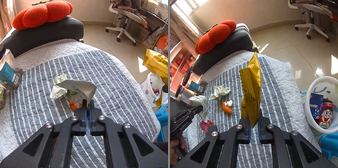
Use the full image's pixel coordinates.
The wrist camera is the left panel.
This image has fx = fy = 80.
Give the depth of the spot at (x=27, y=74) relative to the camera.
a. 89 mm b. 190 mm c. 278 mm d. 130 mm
c.
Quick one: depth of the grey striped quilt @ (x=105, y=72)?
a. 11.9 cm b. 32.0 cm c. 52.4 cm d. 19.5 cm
b.
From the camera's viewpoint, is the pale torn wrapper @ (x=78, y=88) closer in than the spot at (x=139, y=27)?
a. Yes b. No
a.
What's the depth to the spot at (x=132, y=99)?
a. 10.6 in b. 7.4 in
a.
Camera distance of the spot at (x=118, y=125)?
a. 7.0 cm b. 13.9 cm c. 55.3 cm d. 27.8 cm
a.
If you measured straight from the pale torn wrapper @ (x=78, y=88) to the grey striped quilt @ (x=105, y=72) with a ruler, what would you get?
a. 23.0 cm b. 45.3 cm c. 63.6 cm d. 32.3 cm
a.
